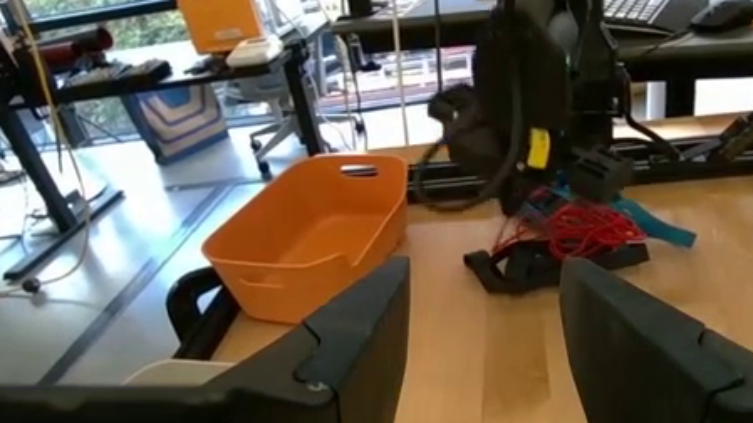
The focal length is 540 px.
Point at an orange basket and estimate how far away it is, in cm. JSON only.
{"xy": [314, 230], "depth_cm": 62.0}
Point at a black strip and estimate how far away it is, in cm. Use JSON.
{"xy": [136, 286], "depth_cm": 219.2}
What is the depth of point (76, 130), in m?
3.53
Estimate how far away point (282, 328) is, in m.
0.49
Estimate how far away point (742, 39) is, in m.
0.79
